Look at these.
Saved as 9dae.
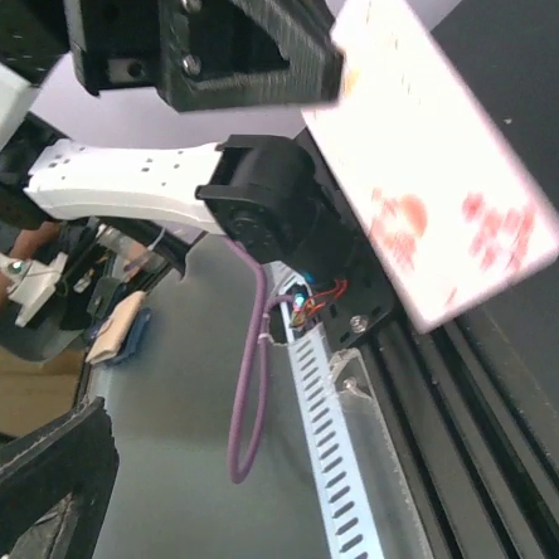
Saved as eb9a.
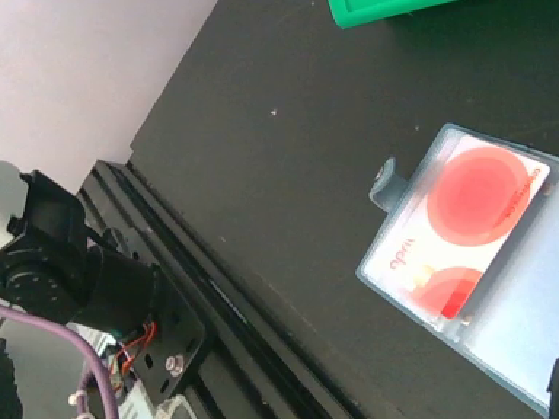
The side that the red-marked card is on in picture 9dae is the right.
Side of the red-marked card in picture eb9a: right.
